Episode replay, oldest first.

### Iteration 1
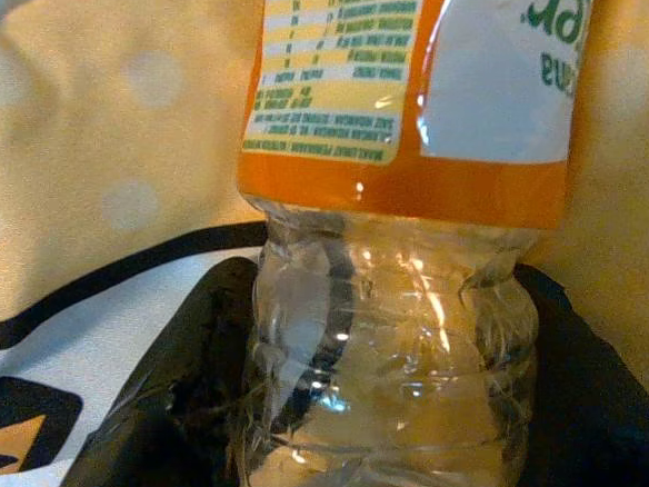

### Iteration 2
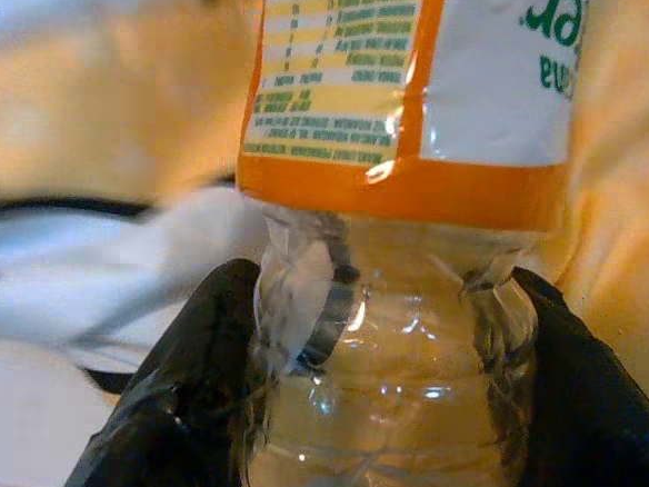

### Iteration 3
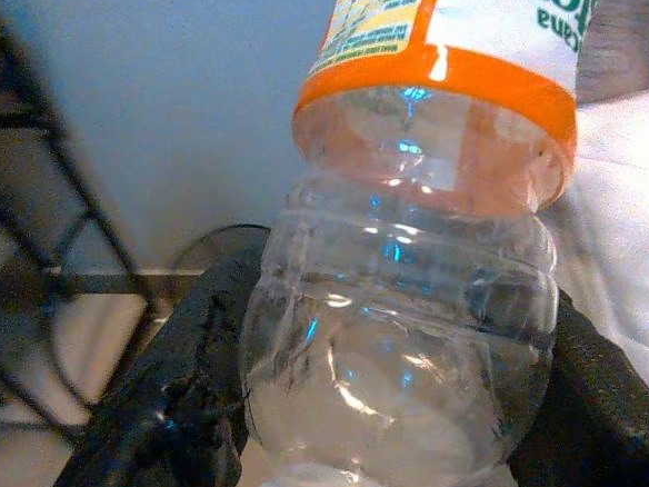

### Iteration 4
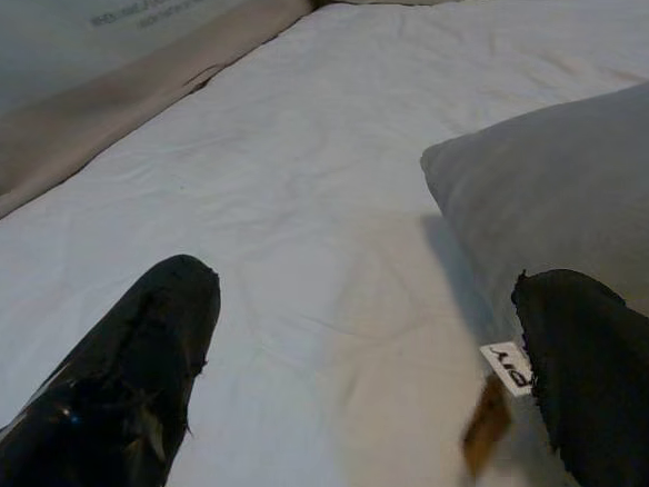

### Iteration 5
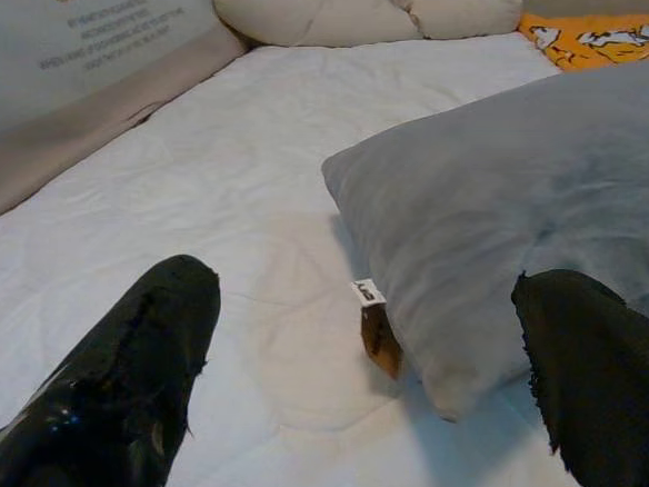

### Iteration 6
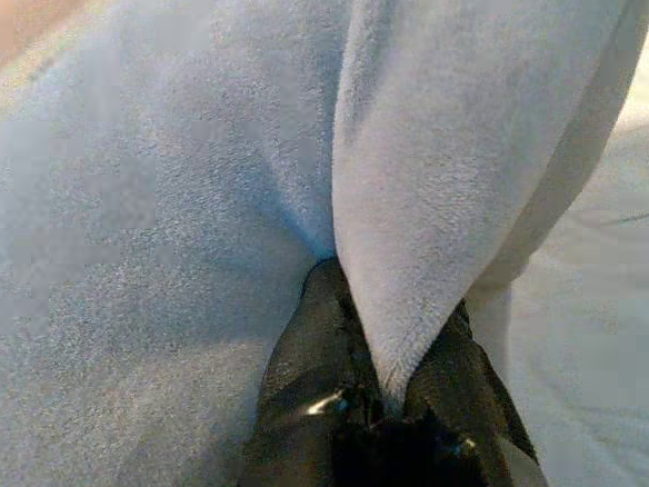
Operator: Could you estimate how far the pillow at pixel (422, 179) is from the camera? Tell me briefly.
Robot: The depth is 67 mm.
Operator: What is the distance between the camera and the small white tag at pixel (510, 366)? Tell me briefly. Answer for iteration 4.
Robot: Roughly 185 mm.
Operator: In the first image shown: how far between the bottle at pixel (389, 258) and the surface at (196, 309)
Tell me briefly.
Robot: Somewhere around 32 mm.
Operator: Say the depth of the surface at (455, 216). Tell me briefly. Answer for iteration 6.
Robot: Roughly 64 mm from the viewpoint.
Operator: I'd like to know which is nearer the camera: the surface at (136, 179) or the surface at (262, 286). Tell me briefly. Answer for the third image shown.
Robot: It looks like the surface at (262, 286) is nearer.
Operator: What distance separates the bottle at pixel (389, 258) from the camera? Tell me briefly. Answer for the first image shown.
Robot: I'd estimate 66 mm.
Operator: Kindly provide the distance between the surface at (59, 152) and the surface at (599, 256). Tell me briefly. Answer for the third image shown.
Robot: Roughly 877 mm.
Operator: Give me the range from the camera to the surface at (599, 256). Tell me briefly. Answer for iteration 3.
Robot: About 373 mm from the camera.
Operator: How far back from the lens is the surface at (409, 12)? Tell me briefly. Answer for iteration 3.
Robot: Maybe 66 mm.
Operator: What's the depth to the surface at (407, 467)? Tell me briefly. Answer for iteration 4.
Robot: The depth is 228 mm.
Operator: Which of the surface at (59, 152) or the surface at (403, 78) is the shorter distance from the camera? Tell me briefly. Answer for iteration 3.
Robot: I'd say the surface at (403, 78).
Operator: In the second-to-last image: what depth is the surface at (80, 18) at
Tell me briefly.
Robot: Depth: 702 mm.
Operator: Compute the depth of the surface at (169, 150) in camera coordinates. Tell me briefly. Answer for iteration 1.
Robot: About 98 mm from the camera.
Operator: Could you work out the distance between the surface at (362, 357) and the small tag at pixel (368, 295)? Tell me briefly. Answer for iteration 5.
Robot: approx 71 mm
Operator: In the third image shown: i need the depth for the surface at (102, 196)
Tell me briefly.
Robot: Depth: 915 mm.
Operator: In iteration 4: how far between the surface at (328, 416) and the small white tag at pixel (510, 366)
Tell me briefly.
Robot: Looks like 110 mm.
